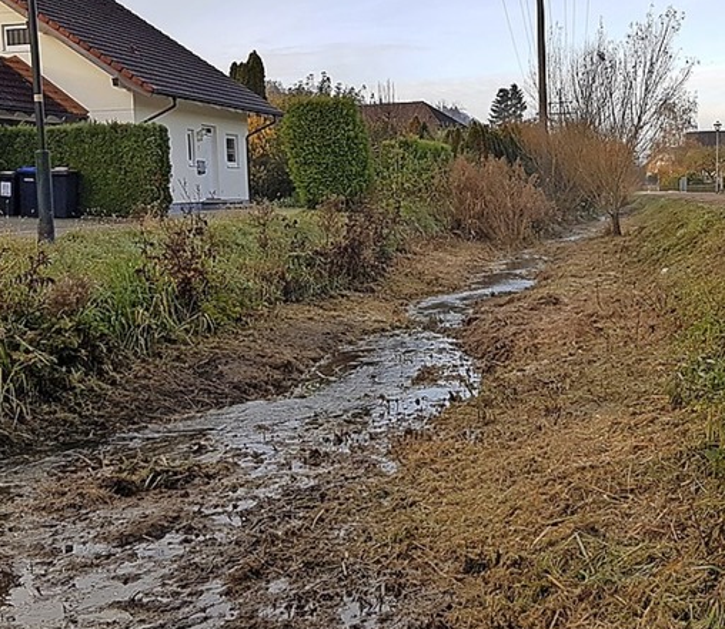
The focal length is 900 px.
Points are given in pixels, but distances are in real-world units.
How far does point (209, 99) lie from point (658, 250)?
518 inches

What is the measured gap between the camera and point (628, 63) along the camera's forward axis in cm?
3170

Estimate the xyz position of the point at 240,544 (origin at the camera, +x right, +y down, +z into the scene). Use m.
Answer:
(-0.64, 1.21, 4.81)

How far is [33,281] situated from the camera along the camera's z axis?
7.86m

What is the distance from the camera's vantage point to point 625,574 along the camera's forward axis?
12.4ft

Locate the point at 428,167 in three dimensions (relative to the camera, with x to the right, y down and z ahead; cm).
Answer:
(158, -351, 2141)

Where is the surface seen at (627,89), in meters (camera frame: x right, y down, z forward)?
(9.36, -7.97, 31.49)

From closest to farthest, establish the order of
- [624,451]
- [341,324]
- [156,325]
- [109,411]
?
[624,451], [109,411], [156,325], [341,324]

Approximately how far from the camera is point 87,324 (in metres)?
8.03

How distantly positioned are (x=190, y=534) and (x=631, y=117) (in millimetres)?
29164

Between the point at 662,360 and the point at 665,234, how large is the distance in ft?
36.3

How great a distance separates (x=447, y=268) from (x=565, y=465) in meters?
12.4

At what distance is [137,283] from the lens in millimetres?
9220

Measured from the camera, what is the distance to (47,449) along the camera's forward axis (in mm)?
6719

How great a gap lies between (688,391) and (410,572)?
2.51 meters

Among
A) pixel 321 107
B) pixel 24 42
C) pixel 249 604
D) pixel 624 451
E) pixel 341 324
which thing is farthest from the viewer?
pixel 24 42

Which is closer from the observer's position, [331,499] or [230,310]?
[331,499]

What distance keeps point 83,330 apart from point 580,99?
28077 mm

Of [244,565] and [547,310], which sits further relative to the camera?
[547,310]

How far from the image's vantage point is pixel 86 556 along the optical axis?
15.7 ft

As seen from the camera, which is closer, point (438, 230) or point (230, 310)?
point (230, 310)

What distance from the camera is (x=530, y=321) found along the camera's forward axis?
1098cm

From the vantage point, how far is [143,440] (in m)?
6.99
